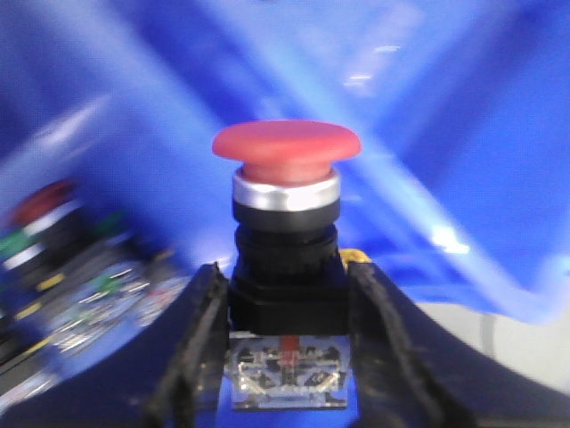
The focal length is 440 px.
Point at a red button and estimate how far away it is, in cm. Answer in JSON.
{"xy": [281, 152], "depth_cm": 9.6}
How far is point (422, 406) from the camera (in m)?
0.07
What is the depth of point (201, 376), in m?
0.09
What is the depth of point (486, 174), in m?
0.36
